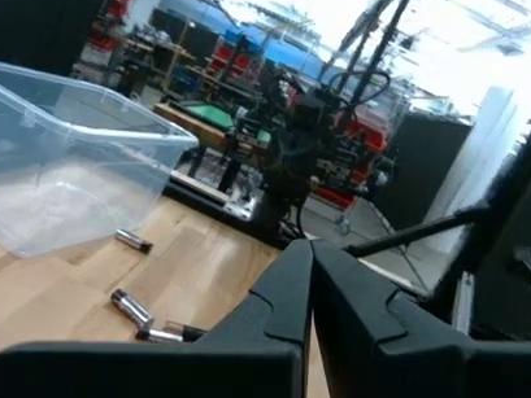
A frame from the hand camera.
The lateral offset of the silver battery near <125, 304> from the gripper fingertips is 16.1 centimetres to the left.
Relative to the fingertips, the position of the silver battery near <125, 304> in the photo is lower.
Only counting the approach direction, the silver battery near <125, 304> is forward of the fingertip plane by 25.2 centimetres.
